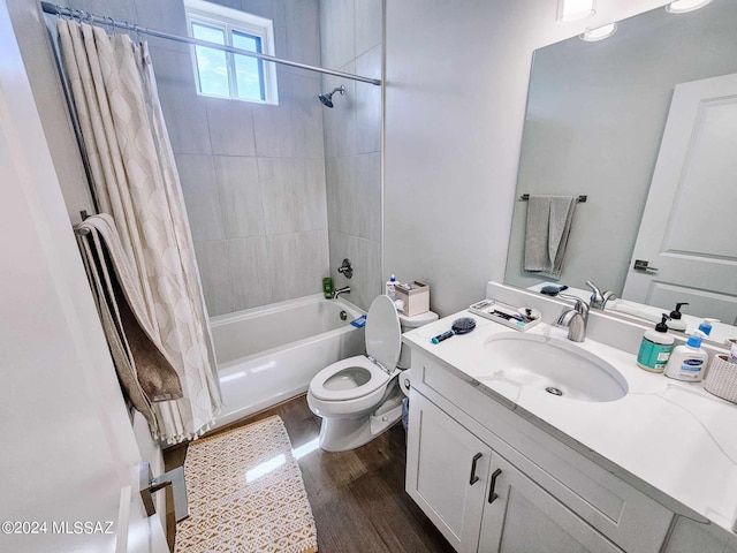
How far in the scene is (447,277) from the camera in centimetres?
163

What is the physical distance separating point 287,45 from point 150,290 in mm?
2025

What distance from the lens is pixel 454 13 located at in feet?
4.38

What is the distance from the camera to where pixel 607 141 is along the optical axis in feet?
3.28

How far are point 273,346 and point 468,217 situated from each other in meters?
1.91

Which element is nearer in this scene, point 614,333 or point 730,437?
point 730,437

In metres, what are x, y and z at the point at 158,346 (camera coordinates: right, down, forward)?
(-0.62, 0.20, 0.87)

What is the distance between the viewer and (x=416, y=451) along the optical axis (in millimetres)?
1220

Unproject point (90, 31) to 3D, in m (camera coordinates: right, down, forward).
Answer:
(-1.03, -0.90, 1.10)

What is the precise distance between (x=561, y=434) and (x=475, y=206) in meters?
1.01

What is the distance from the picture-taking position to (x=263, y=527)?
1314 mm

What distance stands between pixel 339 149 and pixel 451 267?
4.46 ft

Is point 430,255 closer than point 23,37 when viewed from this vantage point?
No

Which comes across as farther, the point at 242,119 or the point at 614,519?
the point at 242,119

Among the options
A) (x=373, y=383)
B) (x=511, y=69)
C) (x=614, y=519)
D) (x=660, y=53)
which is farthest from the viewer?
(x=373, y=383)

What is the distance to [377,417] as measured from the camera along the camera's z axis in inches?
71.8

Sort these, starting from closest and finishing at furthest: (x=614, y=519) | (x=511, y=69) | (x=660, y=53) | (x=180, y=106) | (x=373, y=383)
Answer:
(x=614, y=519) < (x=660, y=53) < (x=511, y=69) < (x=373, y=383) < (x=180, y=106)

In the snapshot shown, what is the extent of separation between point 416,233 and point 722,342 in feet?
4.10

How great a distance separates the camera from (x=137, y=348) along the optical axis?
0.88m

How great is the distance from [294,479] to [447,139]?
1.89 m

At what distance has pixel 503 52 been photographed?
3.95 ft

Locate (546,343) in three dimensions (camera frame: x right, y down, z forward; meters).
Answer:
(0.66, 0.25, 1.11)

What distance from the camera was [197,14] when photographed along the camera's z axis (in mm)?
1990
